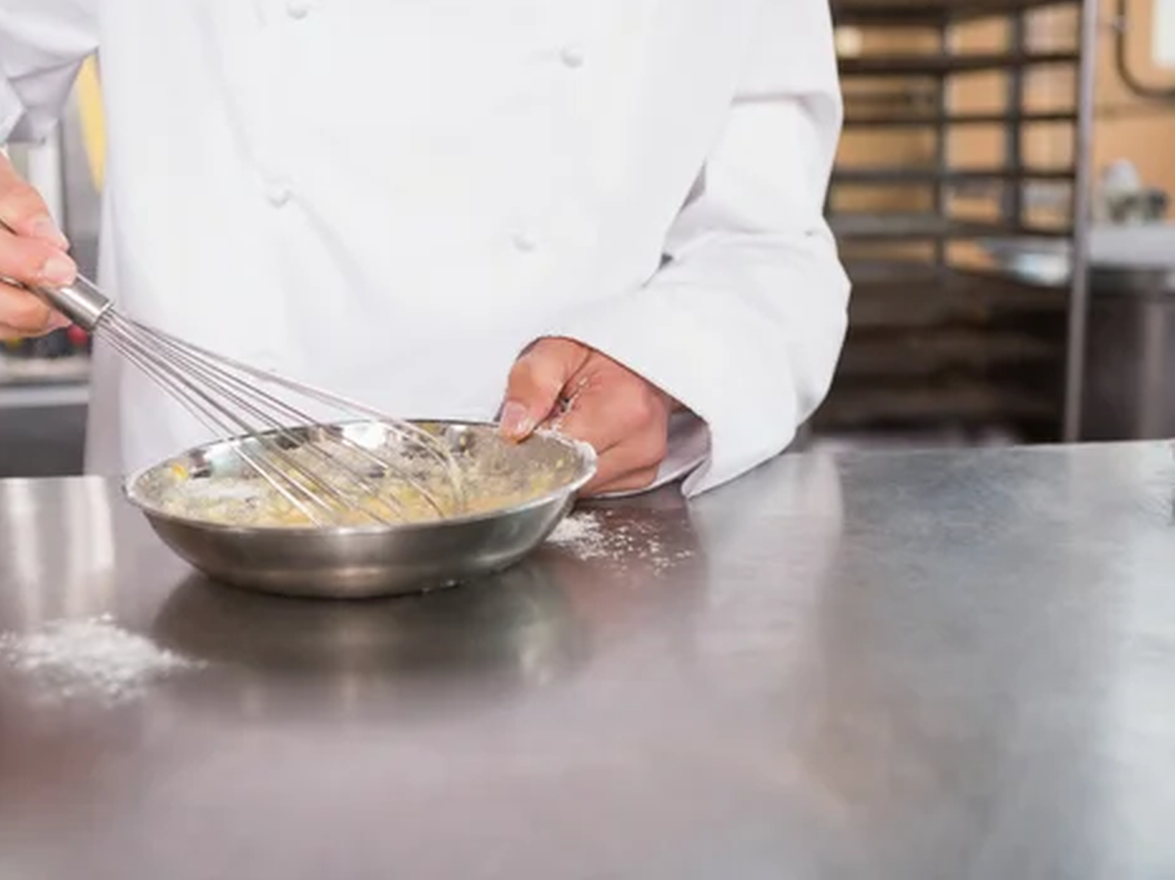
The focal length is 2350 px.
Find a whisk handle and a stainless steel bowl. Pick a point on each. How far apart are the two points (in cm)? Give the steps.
Whisk handle: at (59, 297), depth: about 116.9 cm
Stainless steel bowl: at (368, 544), depth: about 108.0 cm
Difference in the image plane: about 19.4 cm
Depth difference = 116.9 - 108.0 = 8.9 cm
Distance = sqrt(difference in the image plane^2 + depth difference^2) = sqrt(19.4^2 + 8.9^2) = 21.3 cm
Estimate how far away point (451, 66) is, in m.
1.50
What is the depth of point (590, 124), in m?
1.53
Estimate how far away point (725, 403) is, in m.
1.34
